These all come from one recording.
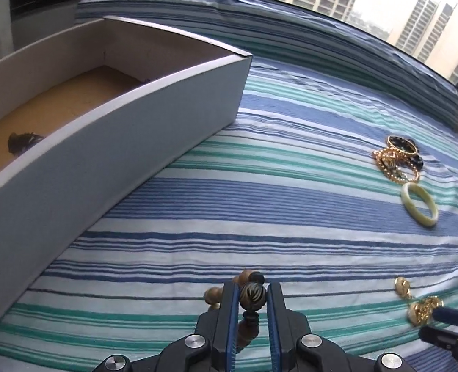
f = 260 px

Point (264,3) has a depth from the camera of 53.3 centimeters.
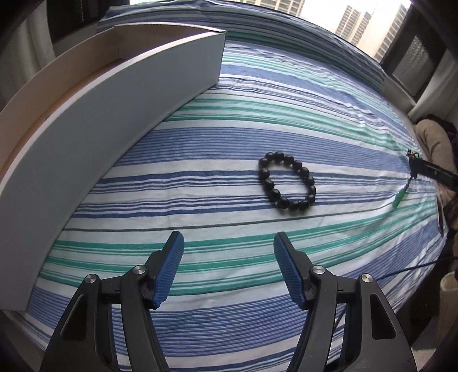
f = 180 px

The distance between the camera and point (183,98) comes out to 22.0 centimeters.
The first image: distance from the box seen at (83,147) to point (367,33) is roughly 83.5 centimeters
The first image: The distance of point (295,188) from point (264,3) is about 52.3 centimeters.
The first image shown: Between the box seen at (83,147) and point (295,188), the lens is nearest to the box seen at (83,147).
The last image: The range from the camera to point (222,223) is 16.7 centimeters.
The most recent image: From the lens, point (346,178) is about 22.1 centimeters away.
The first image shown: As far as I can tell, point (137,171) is 24.0 centimeters from the camera.
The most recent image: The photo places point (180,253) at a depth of 11.0 centimeters.
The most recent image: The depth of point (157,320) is 11.6 centimeters.
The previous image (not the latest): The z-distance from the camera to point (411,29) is 63.9 centimeters.
